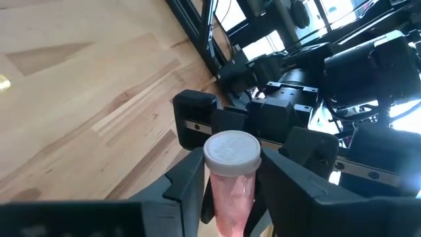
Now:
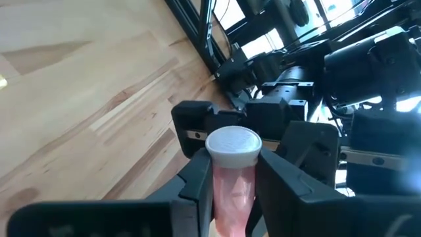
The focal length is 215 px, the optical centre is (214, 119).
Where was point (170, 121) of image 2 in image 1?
[171, 122]
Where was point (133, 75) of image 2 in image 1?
[135, 76]
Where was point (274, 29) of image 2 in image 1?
[275, 31]
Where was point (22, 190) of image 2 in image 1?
[24, 191]
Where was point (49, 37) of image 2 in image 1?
[51, 39]
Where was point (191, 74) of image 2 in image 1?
[192, 76]
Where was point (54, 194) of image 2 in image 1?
[56, 195]
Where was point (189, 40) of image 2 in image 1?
[190, 42]
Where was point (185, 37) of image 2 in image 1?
[186, 38]
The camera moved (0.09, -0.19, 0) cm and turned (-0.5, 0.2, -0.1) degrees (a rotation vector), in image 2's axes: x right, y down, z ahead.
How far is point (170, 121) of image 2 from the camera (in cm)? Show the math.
Match in image 1: (171, 122)
Lens distortion: small
Corrected for the turn = (171, 122) rotated by (0.5, -0.2, 0.1) degrees = (170, 120)
Shift in y = 120 - 121 = -1 px, too small to triangulate
Depth ≈ 41.8 cm
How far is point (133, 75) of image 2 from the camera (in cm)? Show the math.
Match in image 1: (135, 76)
Lens distortion: small
Corrected for the turn = (135, 76) rotated by (0.5, -0.2, 0.1) degrees = (134, 74)
Shift in x = 134 - 133 = 1 px, too small to triangulate
Depth ≈ 38.3 cm
